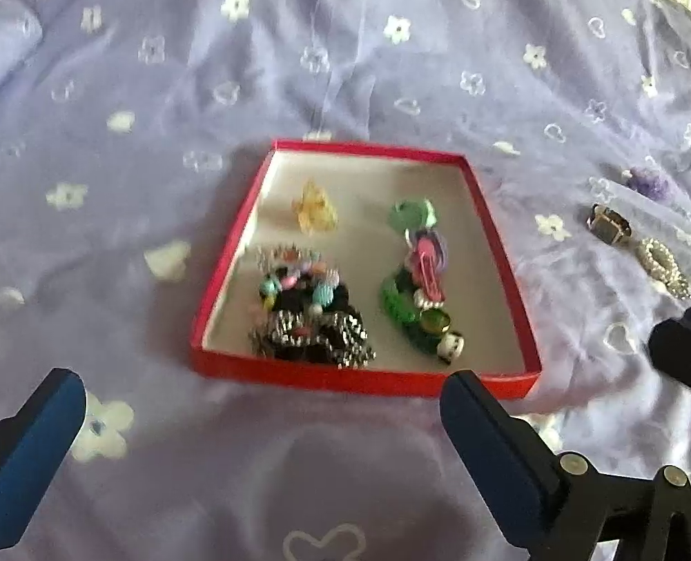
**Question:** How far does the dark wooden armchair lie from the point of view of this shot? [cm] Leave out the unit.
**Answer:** Not visible

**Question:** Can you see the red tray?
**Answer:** Yes

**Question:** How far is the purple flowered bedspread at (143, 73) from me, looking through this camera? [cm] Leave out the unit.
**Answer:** 48.9

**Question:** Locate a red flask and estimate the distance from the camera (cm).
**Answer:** Can't see any red flask

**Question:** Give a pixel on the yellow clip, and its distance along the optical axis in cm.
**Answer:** (315, 205), 35.0 centimeters

